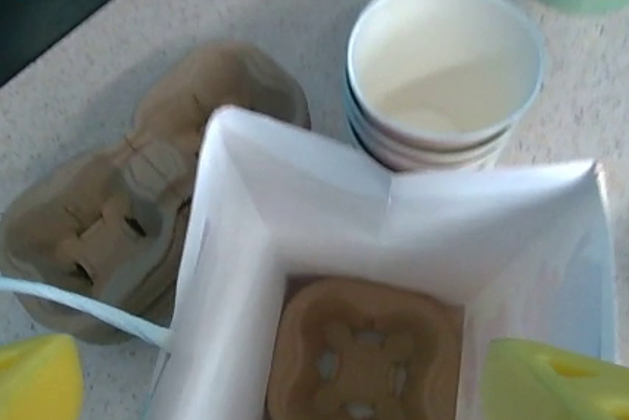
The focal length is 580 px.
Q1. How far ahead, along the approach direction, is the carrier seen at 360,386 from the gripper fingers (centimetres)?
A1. about 19.3 centimetres

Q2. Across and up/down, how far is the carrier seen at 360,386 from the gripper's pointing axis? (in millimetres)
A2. 52 millimetres to the right, then 226 millimetres down

